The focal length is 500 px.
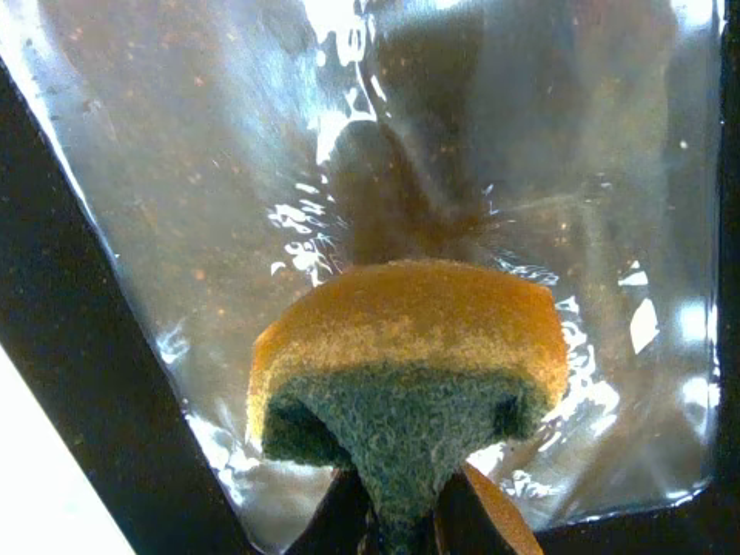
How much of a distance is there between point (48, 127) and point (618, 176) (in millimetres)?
149

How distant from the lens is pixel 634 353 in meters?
0.151

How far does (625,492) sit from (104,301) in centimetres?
18.4

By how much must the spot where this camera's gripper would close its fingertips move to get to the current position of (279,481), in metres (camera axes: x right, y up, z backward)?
(-0.037, -0.038, -0.084)

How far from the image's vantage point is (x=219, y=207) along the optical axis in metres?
0.139

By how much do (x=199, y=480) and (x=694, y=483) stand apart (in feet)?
0.566

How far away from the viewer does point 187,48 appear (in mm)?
123

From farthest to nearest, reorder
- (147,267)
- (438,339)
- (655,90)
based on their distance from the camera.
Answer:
1. (147,267)
2. (655,90)
3. (438,339)

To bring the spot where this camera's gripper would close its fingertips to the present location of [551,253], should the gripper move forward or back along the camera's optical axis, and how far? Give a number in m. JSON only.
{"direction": "forward", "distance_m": 0.044}

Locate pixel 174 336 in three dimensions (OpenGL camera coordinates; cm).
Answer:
(-5.9, -1.8, -15.6)

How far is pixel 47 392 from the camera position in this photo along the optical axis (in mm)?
127

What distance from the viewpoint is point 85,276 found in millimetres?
141

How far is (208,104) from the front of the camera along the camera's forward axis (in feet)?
0.420

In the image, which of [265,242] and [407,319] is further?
[265,242]

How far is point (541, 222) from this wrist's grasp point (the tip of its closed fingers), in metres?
0.077

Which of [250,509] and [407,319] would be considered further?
[250,509]

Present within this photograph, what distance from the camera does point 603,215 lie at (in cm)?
13.4

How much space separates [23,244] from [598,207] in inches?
5.81

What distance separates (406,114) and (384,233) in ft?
0.106

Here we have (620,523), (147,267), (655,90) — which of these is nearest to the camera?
(655,90)

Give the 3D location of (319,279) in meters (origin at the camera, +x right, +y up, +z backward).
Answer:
(-0.014, -0.001, -0.146)

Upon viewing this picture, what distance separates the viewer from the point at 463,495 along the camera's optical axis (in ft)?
0.220

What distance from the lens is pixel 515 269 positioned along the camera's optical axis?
0.462 ft

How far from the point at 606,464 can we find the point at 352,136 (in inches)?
5.52

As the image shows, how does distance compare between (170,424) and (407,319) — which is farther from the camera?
(170,424)

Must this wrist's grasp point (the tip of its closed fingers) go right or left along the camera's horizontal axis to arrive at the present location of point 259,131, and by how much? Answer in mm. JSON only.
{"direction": "left", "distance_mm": 34}

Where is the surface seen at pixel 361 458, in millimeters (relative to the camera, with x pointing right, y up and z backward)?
(-1, -26, -73)
